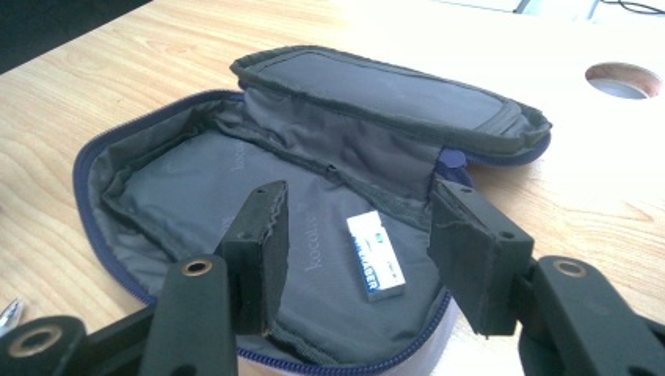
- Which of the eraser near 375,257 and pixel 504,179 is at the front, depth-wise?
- the eraser near 375,257
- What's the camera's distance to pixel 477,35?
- ~323 millimetres
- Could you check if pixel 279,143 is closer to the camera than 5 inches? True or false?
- false
